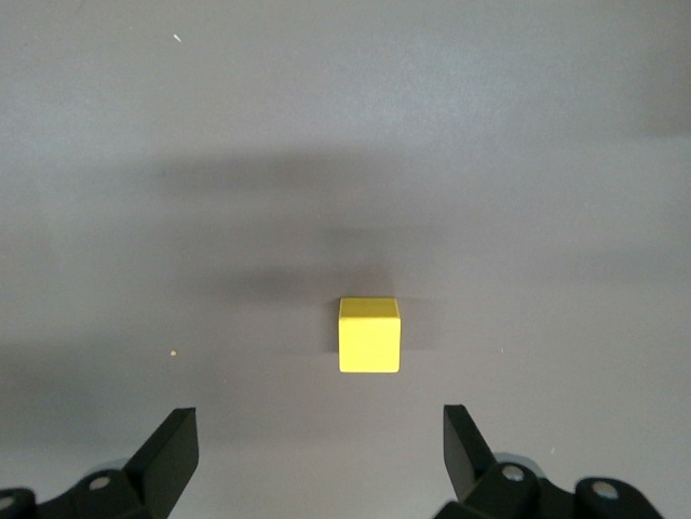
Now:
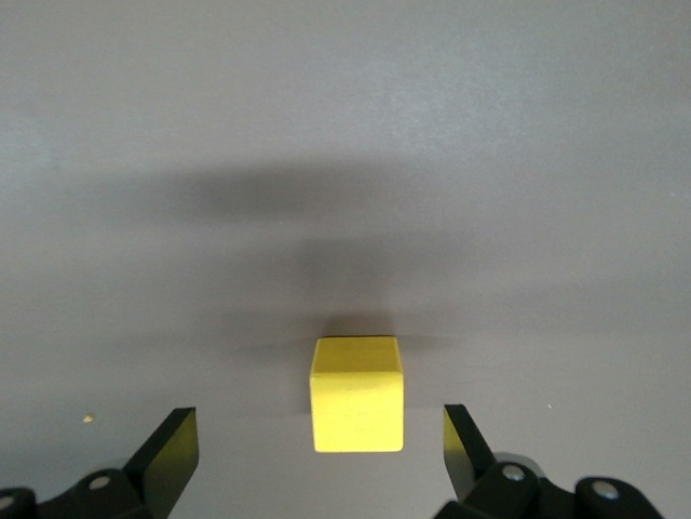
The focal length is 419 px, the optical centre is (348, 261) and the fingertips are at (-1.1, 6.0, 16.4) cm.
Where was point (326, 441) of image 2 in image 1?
[347, 364]
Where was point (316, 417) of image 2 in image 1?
[341, 347]
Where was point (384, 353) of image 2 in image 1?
[387, 306]
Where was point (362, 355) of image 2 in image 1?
[372, 307]
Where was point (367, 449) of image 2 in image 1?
[375, 370]
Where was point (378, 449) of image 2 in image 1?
[382, 370]
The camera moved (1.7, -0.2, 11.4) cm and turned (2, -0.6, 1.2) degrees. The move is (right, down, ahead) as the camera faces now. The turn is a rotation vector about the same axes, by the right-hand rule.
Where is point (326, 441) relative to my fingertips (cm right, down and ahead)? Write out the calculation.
In image 1: (347, 364)
Lens distortion: small
With the camera's turn undone = (347, 364) rotated by (-2, 0.6, -1.2) degrees = (354, 380)
Shift in y = 380 − 441 = -61 px
Pixels from centre = 380 − 261 = 119 px
Depth = (focal length × move down − pixels from centre × move ahead) ÷ shift = (419 × (-0.2) − 119 × 11.4) ÷ (-61) = (-83.8 − 1356.6) ÷ (-61) = -1440.4 ÷ (-61) = 23.6 cm
Right of the camera = (x − centre x) × depth ÷ focal length = (326 − 348) × 23.6 ÷ 419 = -1.2 cm
Down from the camera = (y − centre y) × depth ÷ focal length = (441 − 261) × 23.6 ÷ 419 = 10.1 cm
From the fingertips = (right, down, depth) − fingertips = (-1.2, 10.1, 23.6) − (-1.1, 6.0, 16.4) = (-0.1, 4.1, 7.2) cm
Would the fingertips close on that exact spot? no
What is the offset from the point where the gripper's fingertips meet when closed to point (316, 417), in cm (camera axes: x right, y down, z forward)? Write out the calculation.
In image 1: (341, 347)
Lens distortion: small
With the camera's turn undone = (341, 347) rotated by (-2, 0.6, -1.2) degrees = (347, 362)
Shift in y = 362 − 417 = -55 px
Pixels from centre = 362 − 261 = 101 px
Depth = (focal length × move down − pixels from centre × move ahead) ÷ shift = (419 × (-0.2) − 101 × 11.4) ÷ (-55) = (-83.8 − 1151.4) ÷ (-55) = -1235.2 ÷ (-55) = 22.5 cm
Right of the camera = (x − centre x) × depth ÷ focal length = (316 − 348) × 22.5 ÷ 419 = -1.7 cm
Down from the camera = (y − centre y) × depth ÷ focal length = (417 − 261) × 22.5 ÷ 419 = 8.4 cm
From the fingertips = (right, down, depth) − fingertips = (-1.7, 8.4, 22.5) − (-1.1, 6.0, 16.4) = (-0.6, 2.4, 6.1) cm
Would the fingertips close on that exact spot? no
